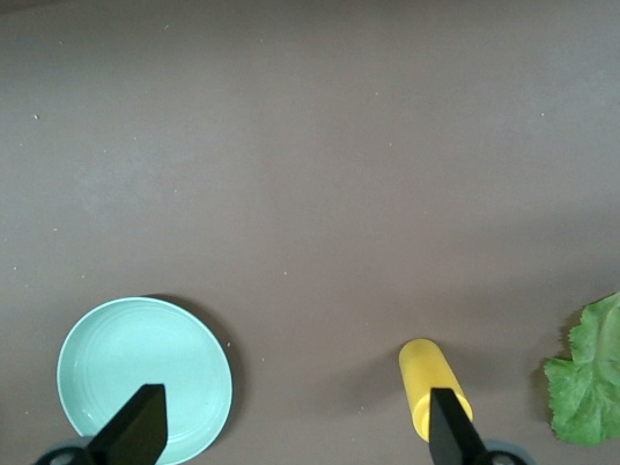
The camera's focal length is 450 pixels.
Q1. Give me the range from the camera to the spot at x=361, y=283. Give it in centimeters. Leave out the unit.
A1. 48.8

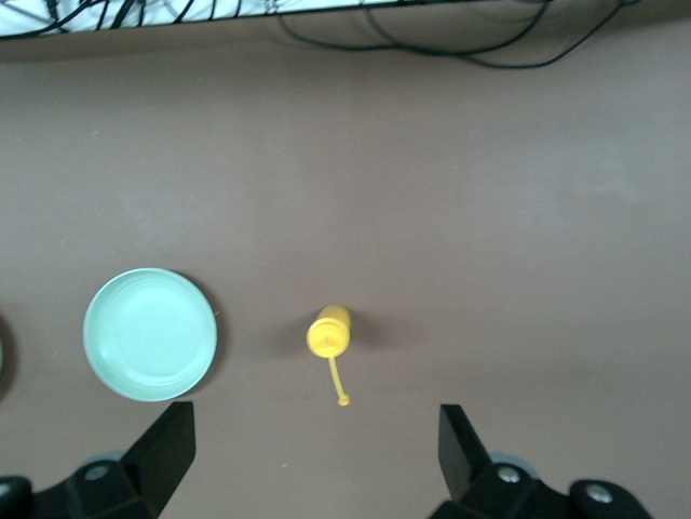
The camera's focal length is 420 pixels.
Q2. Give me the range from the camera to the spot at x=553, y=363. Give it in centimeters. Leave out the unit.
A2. 62.2

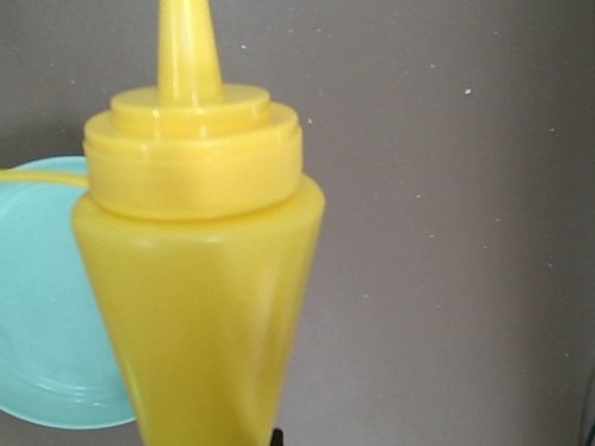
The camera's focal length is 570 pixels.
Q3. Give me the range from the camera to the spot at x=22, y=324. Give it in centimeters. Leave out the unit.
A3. 38.4

